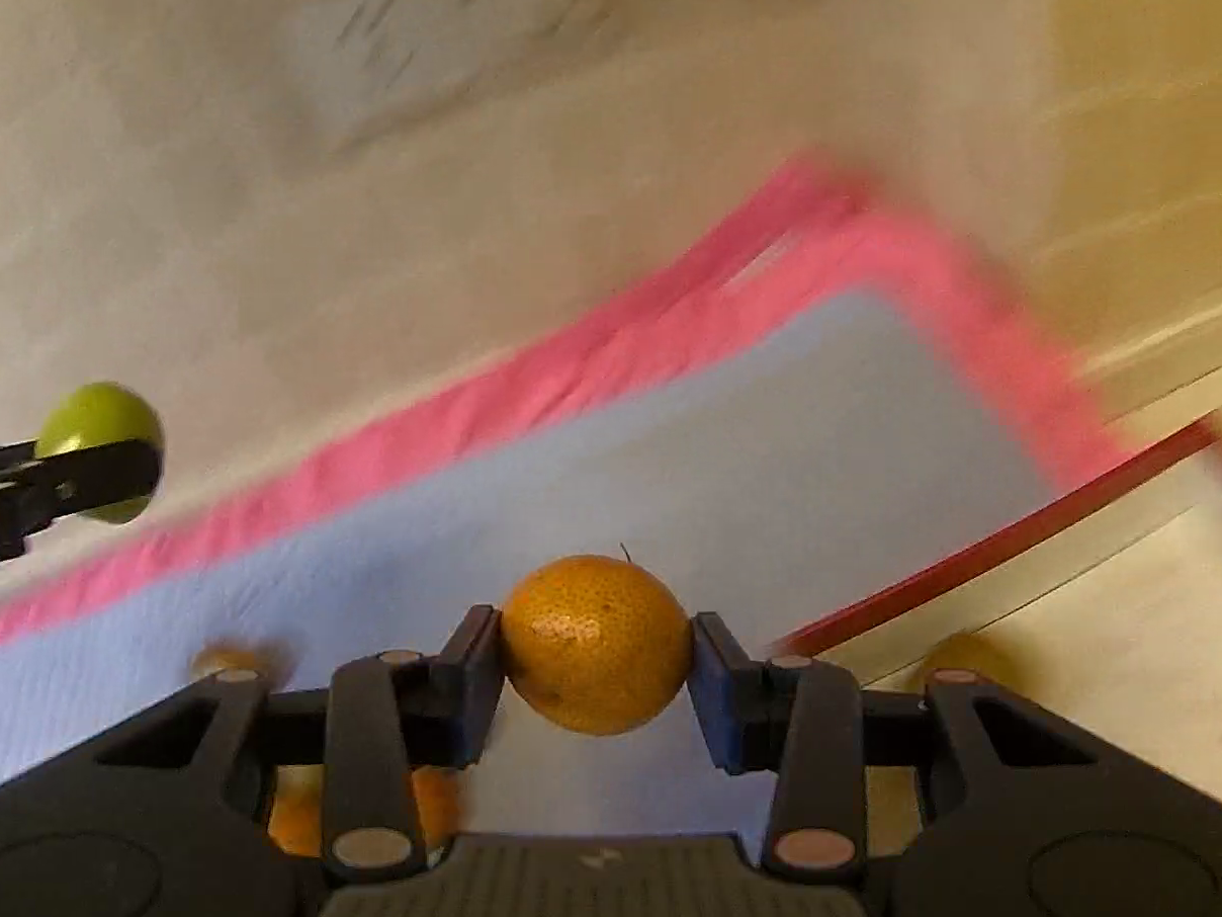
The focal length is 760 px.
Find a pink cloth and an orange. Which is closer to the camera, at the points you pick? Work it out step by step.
Pink cloth: at (809, 238), depth ≈ 46.8 cm
Orange: at (596, 636), depth ≈ 12.1 cm
Comparison: 12.1 < 46.8
Closer: orange
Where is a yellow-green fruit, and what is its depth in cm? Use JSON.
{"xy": [101, 411], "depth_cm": 20.7}
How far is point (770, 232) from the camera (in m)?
0.483
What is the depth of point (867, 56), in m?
0.397
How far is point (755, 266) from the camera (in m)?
0.489
